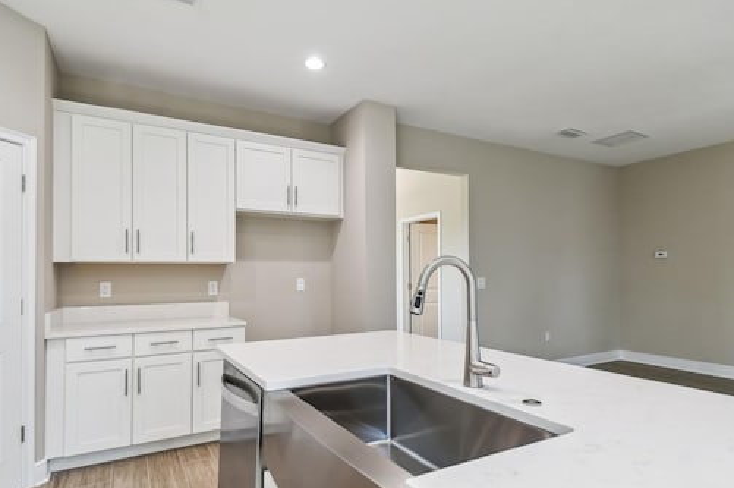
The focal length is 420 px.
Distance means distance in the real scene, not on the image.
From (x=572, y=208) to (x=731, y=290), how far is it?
6.64 ft

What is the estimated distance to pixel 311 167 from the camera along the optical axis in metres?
3.82

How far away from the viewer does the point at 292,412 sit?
3.92 feet

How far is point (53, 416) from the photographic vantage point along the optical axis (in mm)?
2505

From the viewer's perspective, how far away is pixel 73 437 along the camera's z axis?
2552mm

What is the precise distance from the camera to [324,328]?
4128 mm

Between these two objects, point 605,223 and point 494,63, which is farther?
point 605,223

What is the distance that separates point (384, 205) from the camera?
150 inches

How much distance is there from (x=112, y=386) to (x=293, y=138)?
2586 mm

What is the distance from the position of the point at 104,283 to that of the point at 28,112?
129 cm

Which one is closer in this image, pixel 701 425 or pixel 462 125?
pixel 701 425

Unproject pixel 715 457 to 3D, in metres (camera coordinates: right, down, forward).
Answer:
(0.67, 0.41, 0.81)

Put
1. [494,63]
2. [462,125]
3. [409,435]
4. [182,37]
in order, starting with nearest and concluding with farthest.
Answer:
[409,435] → [182,37] → [494,63] → [462,125]

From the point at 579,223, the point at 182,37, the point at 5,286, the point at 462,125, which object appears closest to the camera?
the point at 5,286

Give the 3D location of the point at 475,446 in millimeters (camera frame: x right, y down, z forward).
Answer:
(319, 601, 1223)

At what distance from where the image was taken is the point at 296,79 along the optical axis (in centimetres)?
336

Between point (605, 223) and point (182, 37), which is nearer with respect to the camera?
point (182, 37)

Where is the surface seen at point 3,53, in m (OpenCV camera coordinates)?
(-2.09, -1.09, 2.37)

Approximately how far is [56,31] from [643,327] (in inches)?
284

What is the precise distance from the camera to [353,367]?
1.53 metres

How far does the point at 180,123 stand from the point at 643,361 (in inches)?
257

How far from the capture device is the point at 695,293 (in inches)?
217

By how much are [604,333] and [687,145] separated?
2652mm
